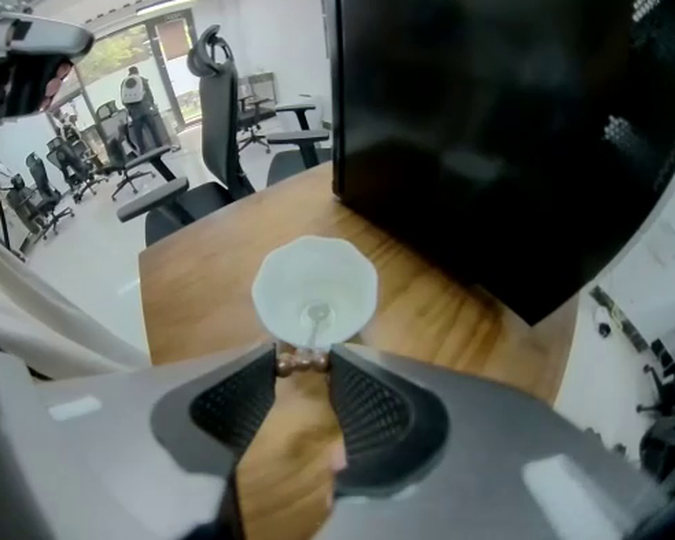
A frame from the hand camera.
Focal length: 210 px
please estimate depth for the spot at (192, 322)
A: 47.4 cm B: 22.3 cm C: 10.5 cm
B

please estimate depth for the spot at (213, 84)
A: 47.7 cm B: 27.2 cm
A

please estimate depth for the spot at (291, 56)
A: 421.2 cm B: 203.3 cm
B

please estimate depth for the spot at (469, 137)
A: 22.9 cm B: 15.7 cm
B

